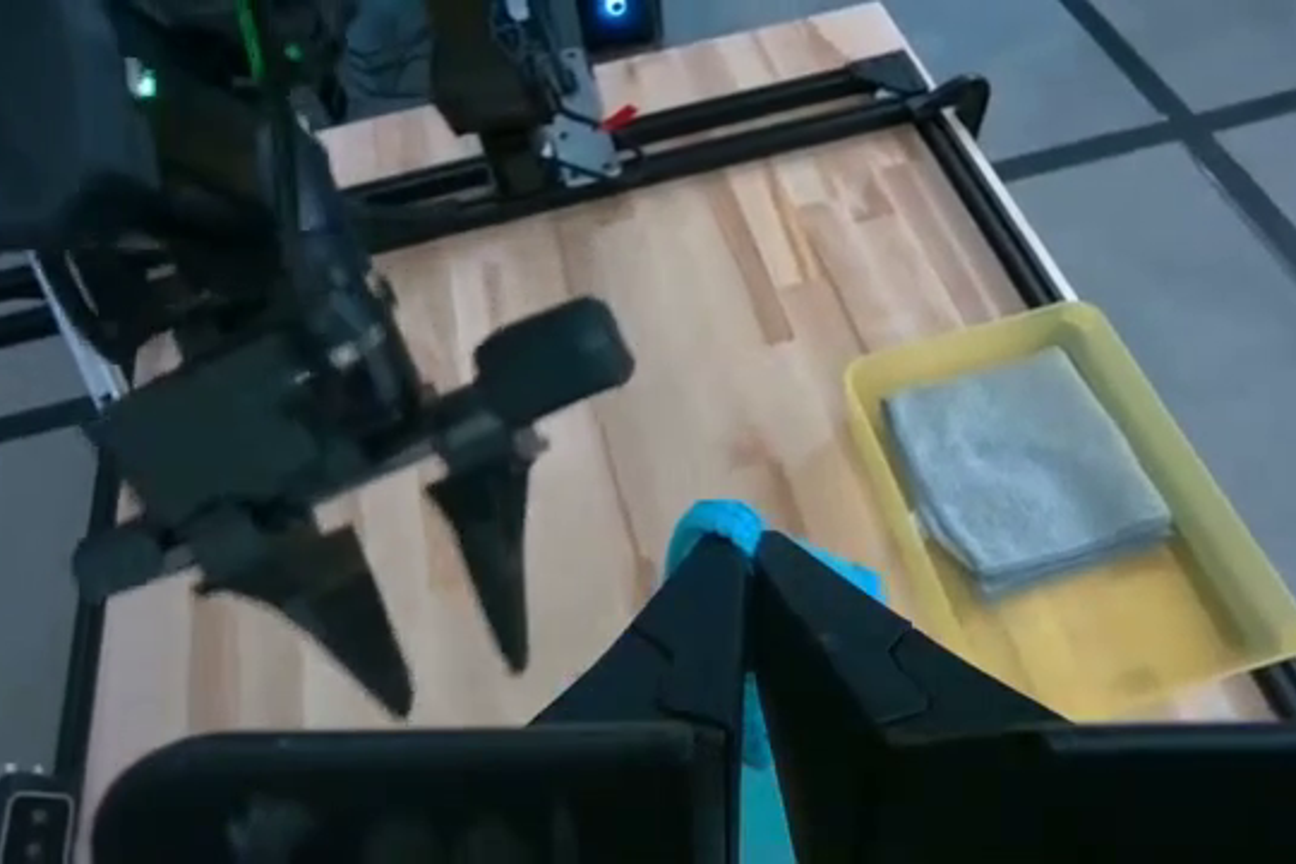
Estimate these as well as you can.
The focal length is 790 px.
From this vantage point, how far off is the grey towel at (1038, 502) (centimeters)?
51.9 centimeters
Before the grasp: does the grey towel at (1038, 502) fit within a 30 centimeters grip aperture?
yes
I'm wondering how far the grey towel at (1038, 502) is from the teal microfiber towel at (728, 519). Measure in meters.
0.469 meters
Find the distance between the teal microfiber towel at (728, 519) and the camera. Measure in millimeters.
109 millimeters
